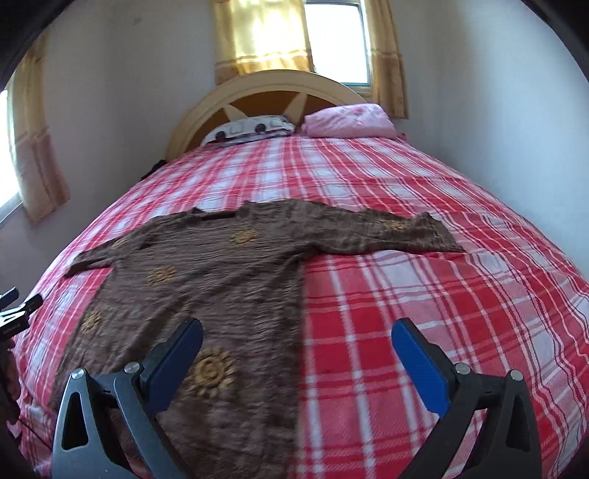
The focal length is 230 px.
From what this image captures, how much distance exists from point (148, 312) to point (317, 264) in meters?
0.254

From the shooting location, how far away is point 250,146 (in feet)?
3.981

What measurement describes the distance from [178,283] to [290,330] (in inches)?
8.08

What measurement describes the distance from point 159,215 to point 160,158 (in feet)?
5.833

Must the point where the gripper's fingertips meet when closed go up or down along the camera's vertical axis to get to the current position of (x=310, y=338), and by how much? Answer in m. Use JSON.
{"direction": "down", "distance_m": 0.047}

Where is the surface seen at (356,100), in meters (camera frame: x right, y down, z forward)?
(0.471, -1.226, 1.463)

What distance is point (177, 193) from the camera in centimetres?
68.0

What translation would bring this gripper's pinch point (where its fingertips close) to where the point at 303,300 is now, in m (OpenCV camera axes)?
(0.006, 0.016, 0.123)

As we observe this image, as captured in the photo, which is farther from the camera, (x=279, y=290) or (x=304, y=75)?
(x=304, y=75)

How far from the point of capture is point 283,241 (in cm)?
35.9

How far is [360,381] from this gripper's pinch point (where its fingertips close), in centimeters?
10.5

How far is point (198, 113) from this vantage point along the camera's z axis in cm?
151.7

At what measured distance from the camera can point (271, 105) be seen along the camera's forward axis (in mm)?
1518

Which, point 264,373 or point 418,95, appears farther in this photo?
point 418,95

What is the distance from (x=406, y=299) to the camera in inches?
9.16

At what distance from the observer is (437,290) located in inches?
9.25

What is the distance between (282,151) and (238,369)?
98.9 cm

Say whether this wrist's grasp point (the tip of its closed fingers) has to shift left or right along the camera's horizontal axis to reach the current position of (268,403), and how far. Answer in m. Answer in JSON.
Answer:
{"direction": "left", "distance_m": 0.026}

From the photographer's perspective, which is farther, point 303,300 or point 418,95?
point 418,95

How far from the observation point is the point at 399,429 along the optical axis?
0.433ft

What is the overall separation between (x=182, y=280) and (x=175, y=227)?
0.196m

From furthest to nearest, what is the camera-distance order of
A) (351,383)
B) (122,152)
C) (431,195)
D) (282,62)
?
1. (122,152)
2. (282,62)
3. (431,195)
4. (351,383)

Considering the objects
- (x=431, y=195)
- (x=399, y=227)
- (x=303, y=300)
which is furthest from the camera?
(x=431, y=195)

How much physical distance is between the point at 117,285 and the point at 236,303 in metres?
0.271

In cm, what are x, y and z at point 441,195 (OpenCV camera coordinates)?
(37.6, -15.2, 49.1)

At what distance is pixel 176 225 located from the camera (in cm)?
45.7

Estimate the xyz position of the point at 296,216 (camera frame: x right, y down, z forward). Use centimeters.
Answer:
(-0.3, -6.7, 41.3)
